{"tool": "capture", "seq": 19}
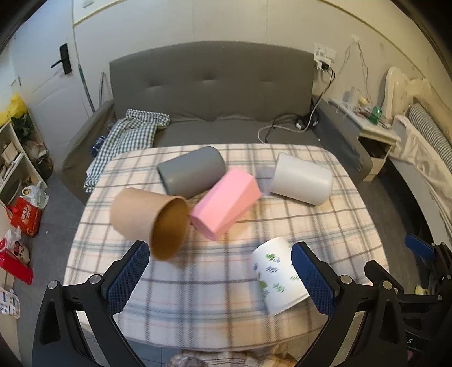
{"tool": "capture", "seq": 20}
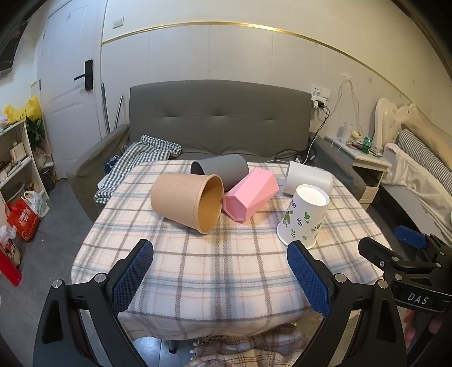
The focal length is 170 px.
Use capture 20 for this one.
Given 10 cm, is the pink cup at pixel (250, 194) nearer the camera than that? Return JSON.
{"answer": false}

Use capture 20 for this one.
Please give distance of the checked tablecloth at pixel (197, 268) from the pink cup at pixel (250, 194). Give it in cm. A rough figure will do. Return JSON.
{"answer_cm": 13}

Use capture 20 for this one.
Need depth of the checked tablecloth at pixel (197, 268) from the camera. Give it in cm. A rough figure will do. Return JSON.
{"answer_cm": 21}

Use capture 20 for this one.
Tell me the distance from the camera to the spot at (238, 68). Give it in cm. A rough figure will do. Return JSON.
{"answer_cm": 87}

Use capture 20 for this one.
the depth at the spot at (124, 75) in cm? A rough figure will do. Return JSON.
{"answer_cm": 84}

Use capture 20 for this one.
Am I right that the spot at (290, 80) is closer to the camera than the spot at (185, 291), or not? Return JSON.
{"answer": false}

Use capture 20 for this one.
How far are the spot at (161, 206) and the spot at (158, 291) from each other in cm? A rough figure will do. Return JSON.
{"answer_cm": 12}

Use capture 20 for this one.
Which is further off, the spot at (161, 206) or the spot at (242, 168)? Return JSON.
{"answer": "spot at (242, 168)"}

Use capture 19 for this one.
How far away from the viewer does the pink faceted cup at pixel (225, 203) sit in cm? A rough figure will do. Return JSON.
{"answer_cm": 23}

